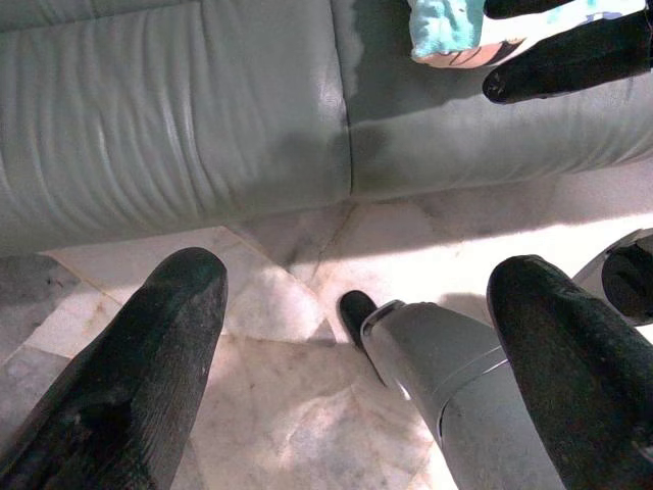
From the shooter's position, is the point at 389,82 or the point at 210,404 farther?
the point at 210,404

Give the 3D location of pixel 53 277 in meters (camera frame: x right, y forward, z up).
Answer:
(-0.553, 0.805, -0.066)

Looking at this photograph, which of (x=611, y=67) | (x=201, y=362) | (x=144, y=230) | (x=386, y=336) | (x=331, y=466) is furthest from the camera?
(x=331, y=466)

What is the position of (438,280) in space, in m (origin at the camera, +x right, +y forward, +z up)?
(0.196, 0.771, -0.068)

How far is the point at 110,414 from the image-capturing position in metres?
0.06

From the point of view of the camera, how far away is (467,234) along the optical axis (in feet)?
2.56

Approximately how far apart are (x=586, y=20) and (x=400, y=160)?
0.19 meters

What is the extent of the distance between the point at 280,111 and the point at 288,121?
1.2cm

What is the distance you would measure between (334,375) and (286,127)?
0.50 meters

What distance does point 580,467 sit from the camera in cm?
6.7

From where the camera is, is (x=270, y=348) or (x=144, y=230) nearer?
(x=144, y=230)

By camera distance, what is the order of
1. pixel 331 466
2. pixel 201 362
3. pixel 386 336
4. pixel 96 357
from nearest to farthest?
1. pixel 96 357
2. pixel 201 362
3. pixel 386 336
4. pixel 331 466

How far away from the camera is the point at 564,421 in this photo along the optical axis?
71mm

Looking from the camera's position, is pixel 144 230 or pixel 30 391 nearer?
pixel 144 230

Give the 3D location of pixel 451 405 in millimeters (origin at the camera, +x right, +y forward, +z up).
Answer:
(61, 212, -84)

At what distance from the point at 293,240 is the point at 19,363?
578mm

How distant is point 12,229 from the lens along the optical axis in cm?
43.1

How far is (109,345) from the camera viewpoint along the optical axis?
0.210 feet

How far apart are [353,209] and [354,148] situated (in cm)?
38.1

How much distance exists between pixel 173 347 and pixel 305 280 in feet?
2.33

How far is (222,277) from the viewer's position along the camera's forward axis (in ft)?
0.32

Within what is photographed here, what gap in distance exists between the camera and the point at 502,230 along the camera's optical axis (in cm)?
78.2

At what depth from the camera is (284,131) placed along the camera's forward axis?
396 millimetres
